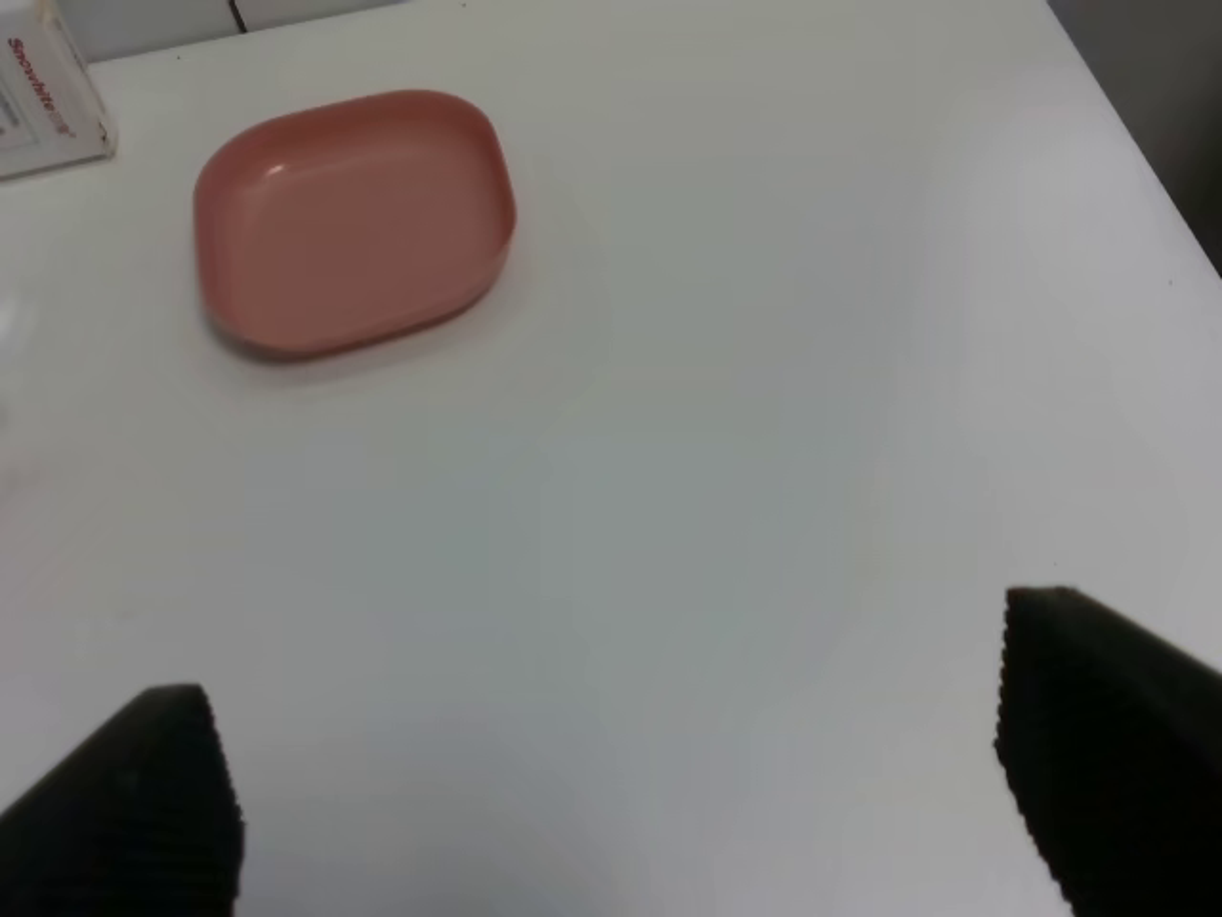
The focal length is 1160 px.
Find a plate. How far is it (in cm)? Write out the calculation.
Position in the image: (354, 218)
Edge pixels: (197, 262), (510, 184)
Apparent span = sqrt((510 - 197)^2 + (262 - 184)^2) = 323 px
Real span ≈ 12.5 cm
Depth = focal length * real span / apparent span = 1160 * 12.5 / 323 = 44.9 cm
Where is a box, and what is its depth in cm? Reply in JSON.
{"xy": [46, 88], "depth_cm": 47.8}
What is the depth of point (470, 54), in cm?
54.1
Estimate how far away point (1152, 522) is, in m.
0.354
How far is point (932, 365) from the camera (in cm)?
40.0
